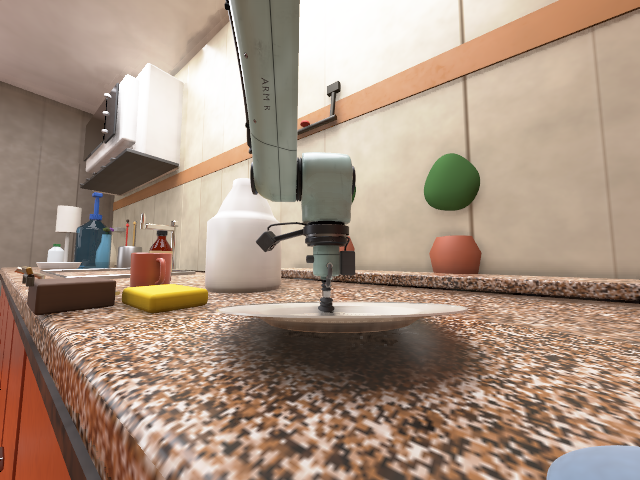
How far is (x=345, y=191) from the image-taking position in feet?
1.089

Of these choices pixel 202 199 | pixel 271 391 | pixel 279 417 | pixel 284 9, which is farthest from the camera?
pixel 202 199

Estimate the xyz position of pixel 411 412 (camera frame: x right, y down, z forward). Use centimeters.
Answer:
(5.0, 9.4, 12.9)

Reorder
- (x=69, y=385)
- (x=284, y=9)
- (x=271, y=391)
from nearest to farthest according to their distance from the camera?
(x=271, y=391) → (x=284, y=9) → (x=69, y=385)

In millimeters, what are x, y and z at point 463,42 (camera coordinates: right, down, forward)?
(443, -610, 727)

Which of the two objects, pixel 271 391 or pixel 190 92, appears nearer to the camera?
pixel 271 391

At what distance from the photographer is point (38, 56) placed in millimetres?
1932

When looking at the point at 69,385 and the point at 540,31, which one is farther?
the point at 540,31

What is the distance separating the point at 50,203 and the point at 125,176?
119.5cm

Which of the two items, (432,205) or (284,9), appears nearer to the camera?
(284,9)

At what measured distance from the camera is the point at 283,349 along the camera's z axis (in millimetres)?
218

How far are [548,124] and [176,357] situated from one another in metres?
0.902

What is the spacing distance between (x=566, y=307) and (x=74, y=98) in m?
3.934

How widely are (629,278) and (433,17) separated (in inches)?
36.09

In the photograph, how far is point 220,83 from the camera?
1557 millimetres

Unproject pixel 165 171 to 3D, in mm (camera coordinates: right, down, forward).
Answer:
(-1239, -549, 1888)

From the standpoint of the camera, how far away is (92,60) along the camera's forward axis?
6.465 ft

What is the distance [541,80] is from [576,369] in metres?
0.775

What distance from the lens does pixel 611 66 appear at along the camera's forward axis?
54.4 cm

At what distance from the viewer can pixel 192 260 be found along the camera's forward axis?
1.625 meters

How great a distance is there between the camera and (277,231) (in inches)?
25.02

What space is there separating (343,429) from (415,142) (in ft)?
2.808

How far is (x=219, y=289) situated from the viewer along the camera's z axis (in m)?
0.561
